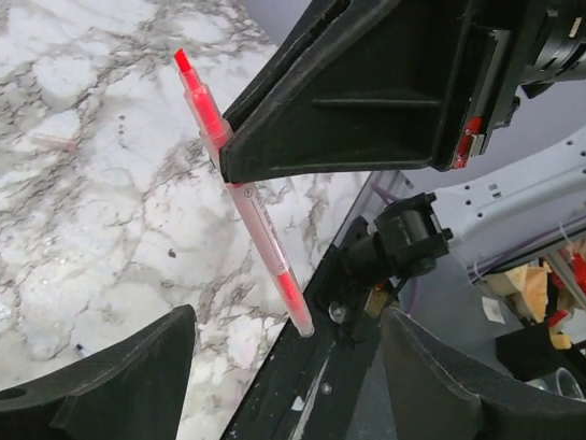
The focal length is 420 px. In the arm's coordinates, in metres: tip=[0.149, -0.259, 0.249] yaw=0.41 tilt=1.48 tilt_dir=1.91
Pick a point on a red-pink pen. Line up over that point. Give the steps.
Red-pink pen: at (215, 131)
Where the gripper would land: (89, 429)
Offset right in the picture: about -0.047 m, ignoring height (the point only appears right of the landing spot because of the viewpoint)
Offset up in the picture: about 0.040 m
Picture right, in the arm's axes = (cos(yaw), sin(yaw)) = (cos(0.41), sin(0.41)) = (0.917, 0.399)
Picture up, in the arm's axes = (-sin(yaw), cos(yaw)) = (-0.399, 0.917)
Move = offset right * picture right + offset up * picture up = -0.047 * (0.917, 0.399) + 0.040 * (-0.399, 0.917) = (-0.059, 0.018) m
Target = tip + move = (0.149, -0.259) + (-0.059, 0.018) = (0.090, -0.241) m
Distance to move = sqrt((-0.059)^2 + 0.018^2) = 0.062 m
Lined up before the move (within 0.02 m)? 0.062 >= 0.02, so no
